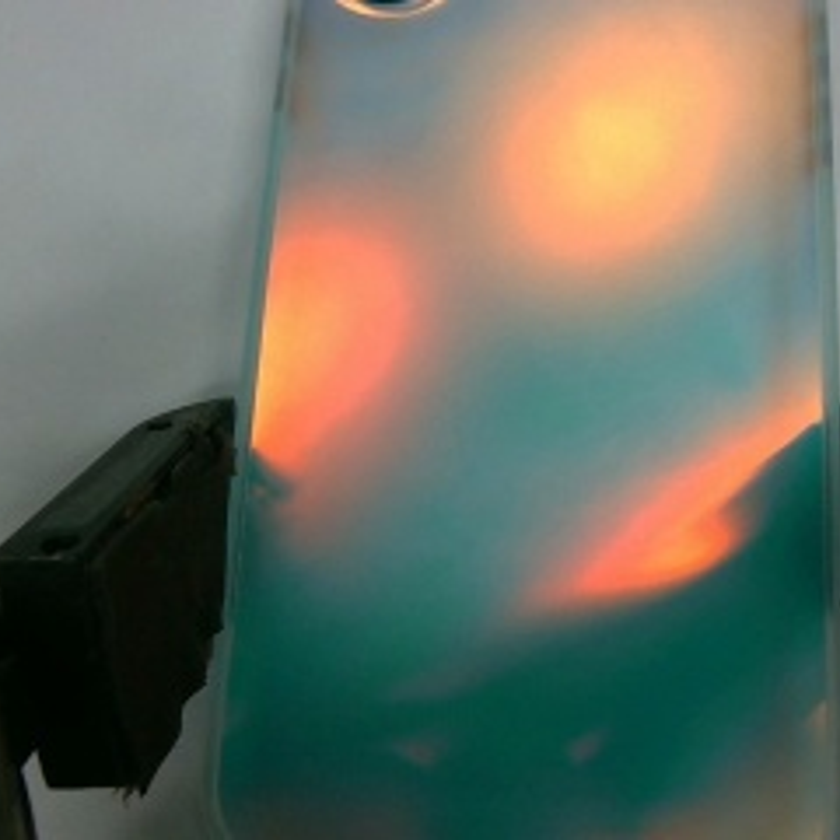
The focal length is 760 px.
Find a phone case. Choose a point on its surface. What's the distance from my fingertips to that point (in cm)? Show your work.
Where the fingertips would meet: at (531, 464), depth ≈ 11.2 cm
Phone case: at (537, 631), depth ≈ 8.1 cm
Ahead = object depth - fingertip depth = 8.1 - 11.2 = -3.1 cm
Right of the fingertips ≈ -0.2 cm
Down from the fingertips ≈ 1.6 cm
Total distance = sqrt(ahead^2 + right^2 + down^2) = sqrt((-3.1)^2 + (-0.2)^2 + 1.6^2) = 3.5 cm
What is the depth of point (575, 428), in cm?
8.4
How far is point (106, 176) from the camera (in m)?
0.11
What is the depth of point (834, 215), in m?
0.11
